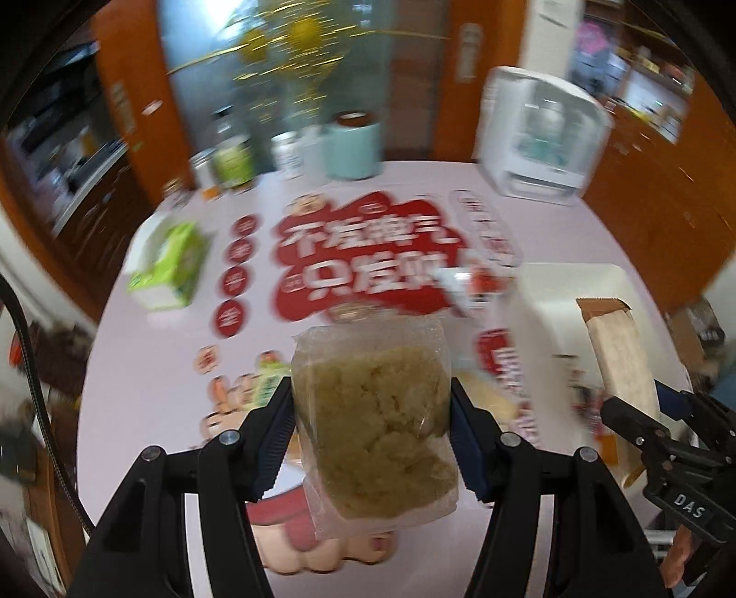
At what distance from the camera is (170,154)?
0.48 metres

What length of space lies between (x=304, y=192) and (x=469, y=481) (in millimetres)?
569

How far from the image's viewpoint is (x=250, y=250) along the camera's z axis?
44.1cm

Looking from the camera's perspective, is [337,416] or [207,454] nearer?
[207,454]

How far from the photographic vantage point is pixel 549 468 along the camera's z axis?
0.06 meters

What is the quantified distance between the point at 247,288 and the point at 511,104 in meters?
0.58

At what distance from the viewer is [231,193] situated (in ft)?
1.78

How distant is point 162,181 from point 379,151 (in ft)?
1.82

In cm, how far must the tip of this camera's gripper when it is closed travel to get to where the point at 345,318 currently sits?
21.4

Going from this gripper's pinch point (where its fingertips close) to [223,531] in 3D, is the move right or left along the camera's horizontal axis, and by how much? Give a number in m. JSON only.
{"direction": "left", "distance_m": 0.030}

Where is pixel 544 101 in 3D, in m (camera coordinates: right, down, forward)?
(0.364, -0.427, 0.367)

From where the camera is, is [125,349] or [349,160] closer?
[125,349]

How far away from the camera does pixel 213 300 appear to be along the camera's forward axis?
15.15 inches

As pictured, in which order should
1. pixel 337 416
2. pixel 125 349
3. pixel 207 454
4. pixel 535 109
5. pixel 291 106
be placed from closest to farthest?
pixel 207 454
pixel 337 416
pixel 125 349
pixel 535 109
pixel 291 106

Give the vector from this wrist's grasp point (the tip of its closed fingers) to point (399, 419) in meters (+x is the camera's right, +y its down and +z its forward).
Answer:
(0.012, 0.003, -0.036)

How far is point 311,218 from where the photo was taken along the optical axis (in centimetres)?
48.3

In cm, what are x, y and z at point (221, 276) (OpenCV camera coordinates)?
(-23.1, -5.6, 41.0)

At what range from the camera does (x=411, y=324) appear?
0.367 ft

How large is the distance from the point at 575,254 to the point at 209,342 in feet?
2.20

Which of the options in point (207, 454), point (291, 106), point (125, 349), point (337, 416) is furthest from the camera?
point (291, 106)

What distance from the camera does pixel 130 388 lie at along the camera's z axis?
300 millimetres

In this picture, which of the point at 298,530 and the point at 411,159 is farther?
the point at 411,159

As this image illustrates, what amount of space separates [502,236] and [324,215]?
1.077 feet

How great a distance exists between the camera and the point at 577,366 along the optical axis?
12.71 inches

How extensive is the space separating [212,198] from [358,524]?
0.65 meters

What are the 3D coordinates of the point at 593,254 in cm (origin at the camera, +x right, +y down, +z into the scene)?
(49.1, -12.3, 45.7)

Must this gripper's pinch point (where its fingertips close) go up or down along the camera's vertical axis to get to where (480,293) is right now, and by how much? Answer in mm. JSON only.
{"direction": "up", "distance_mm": 58}
